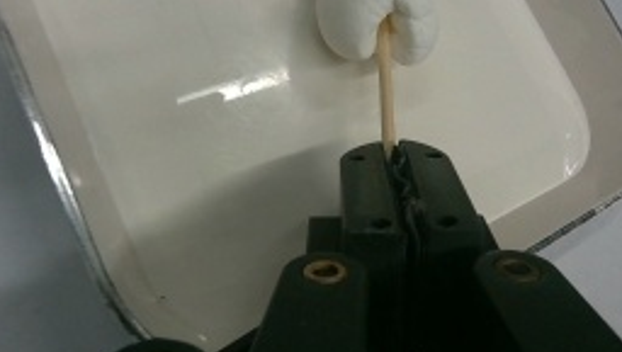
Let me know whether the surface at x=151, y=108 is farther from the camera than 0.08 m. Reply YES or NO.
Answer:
YES
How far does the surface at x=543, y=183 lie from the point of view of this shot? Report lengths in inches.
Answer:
Approximately 5.6 in.
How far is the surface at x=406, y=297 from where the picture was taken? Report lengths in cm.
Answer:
About 7.8 cm from the camera.
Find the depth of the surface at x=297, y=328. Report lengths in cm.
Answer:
I'd estimate 6.3 cm.
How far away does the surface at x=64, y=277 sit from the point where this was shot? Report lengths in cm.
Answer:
Approximately 9.7 cm.
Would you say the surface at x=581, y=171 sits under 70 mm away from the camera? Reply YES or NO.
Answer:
NO
